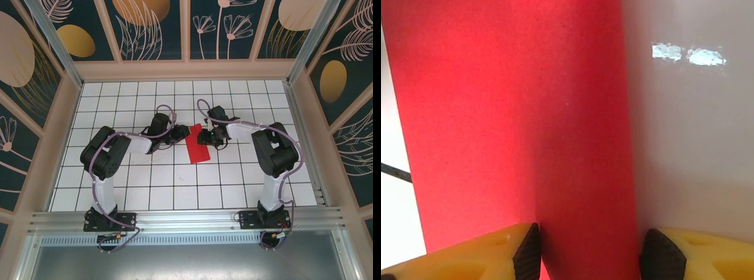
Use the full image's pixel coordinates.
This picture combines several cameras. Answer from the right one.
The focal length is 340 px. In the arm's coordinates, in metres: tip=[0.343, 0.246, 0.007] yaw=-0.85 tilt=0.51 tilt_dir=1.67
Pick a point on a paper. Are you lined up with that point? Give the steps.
Paper: at (488, 57)
Where the gripper would land: (599, 239)
Offset right in the image ≈ -0.027 m
Offset up in the image ≈ 0.049 m
Image right, in the arm's axes = (cos(yaw), sin(yaw)) = (cos(-0.85), sin(-0.85)) = (0.660, -0.751)
Image up, in the arm's axes = (-sin(yaw), cos(yaw)) = (0.751, 0.660)
Move = offset right * image right + offset up * image up = -0.027 * (0.660, -0.751) + 0.049 * (0.751, 0.660) = (0.019, 0.053) m
Goal = tip + move = (0.343, 0.246) + (0.019, 0.053) = (0.362, 0.299) m
Distance to move = sqrt(0.019^2 + 0.053^2) = 0.056 m
Lined up (within 0.02 m)? 0.056 >= 0.02, so no
